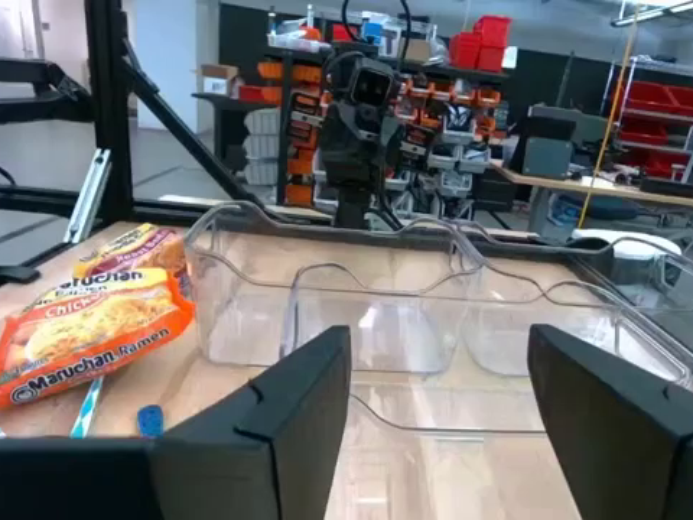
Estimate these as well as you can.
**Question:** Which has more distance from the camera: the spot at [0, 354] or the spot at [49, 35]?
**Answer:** spot at [49, 35]

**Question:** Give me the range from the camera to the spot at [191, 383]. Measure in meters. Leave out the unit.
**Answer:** 0.387

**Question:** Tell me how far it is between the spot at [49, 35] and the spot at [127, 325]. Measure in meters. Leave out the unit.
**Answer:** 4.804

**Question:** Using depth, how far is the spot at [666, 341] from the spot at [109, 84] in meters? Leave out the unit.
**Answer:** 0.795

